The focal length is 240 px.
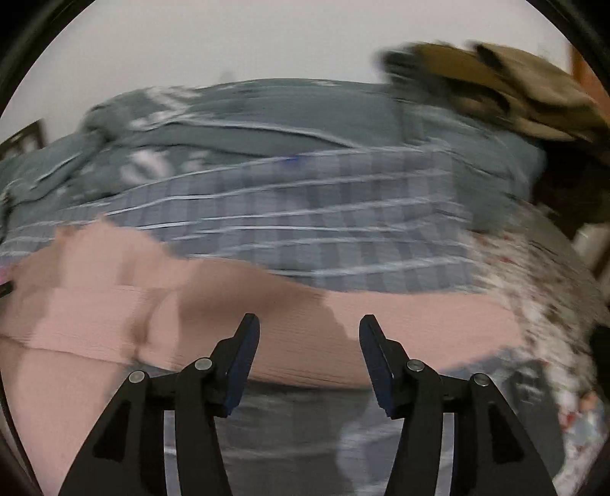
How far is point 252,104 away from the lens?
0.326 m

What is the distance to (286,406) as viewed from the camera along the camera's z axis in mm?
131

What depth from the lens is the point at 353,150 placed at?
0.280m

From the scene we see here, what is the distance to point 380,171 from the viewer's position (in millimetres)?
284

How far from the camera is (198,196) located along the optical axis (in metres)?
0.296

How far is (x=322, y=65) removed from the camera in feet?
1.616

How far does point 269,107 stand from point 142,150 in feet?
0.766

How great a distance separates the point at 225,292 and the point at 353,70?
26.71 inches

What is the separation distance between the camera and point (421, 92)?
286 millimetres

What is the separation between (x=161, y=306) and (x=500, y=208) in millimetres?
485

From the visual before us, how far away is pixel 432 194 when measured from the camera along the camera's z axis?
287 mm

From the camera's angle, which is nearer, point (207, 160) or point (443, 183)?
point (443, 183)

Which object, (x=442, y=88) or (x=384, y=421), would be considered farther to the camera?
(x=442, y=88)

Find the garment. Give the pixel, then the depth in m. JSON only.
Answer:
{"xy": [160, 317], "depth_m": 0.163}

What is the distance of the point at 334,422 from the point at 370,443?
0.028 metres

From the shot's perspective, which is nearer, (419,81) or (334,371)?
(334,371)

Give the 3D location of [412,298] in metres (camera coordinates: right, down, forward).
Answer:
(0.100, 0.037, 0.212)

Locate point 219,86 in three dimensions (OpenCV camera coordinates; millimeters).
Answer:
(-200, -385, 387)
